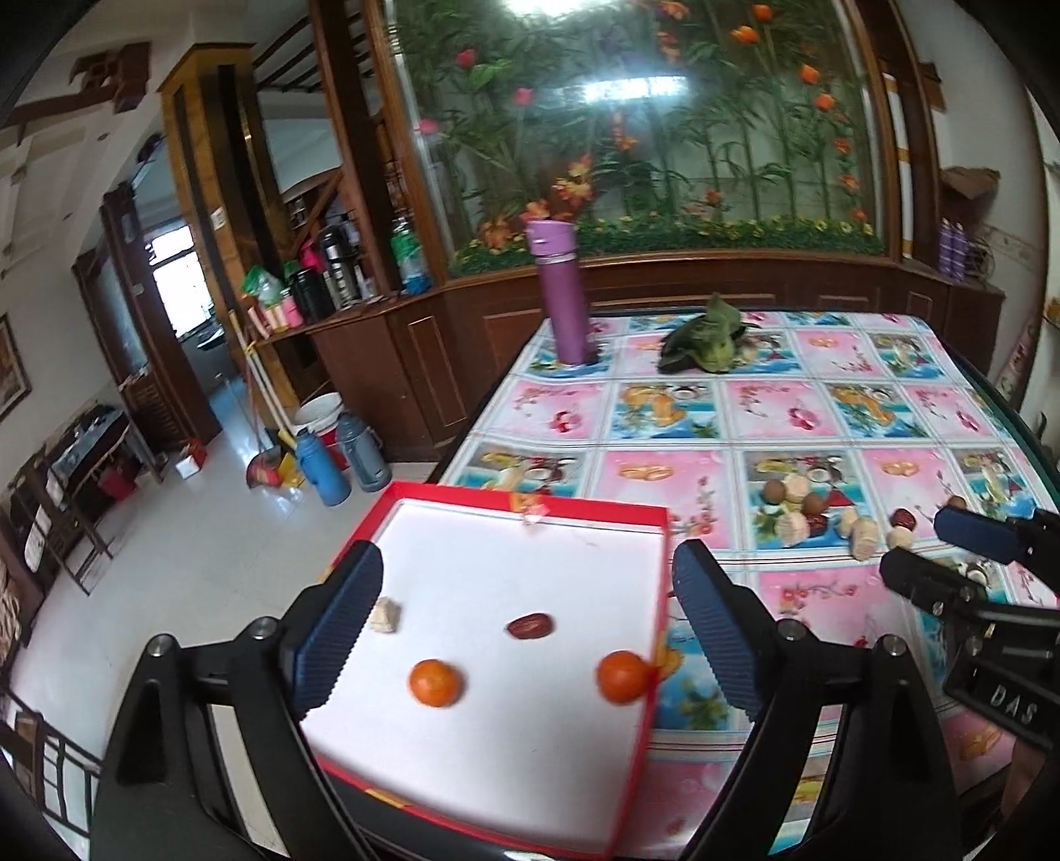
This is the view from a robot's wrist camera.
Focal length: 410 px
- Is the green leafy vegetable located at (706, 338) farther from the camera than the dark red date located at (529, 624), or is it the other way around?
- The green leafy vegetable
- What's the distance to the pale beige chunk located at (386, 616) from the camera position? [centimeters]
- About 26.6cm
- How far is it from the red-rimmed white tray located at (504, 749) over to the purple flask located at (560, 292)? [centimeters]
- About 54.0cm
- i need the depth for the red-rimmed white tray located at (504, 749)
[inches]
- About 7.6in
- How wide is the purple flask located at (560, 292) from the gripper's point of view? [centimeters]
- About 6.1cm
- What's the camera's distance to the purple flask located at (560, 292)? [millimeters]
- About 556mm
